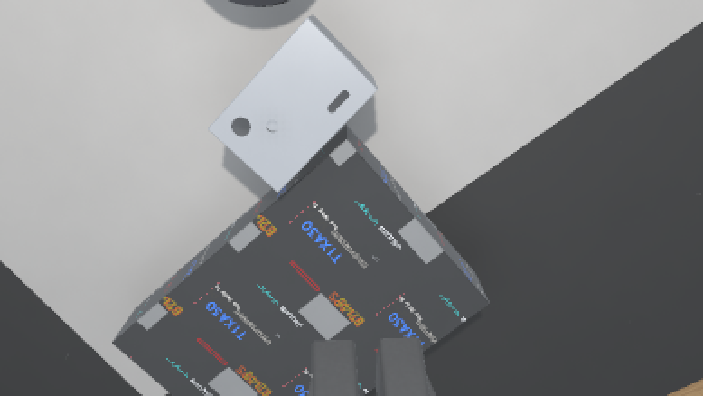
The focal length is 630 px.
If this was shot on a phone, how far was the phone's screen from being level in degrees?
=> 17 deg
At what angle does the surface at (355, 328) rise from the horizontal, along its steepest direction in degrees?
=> 0 deg
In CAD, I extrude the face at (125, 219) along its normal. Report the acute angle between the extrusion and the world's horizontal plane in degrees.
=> 90 deg
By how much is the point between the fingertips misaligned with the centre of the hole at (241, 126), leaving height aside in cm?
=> 6 cm
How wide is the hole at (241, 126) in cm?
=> 1 cm
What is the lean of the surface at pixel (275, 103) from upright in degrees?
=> 90 deg
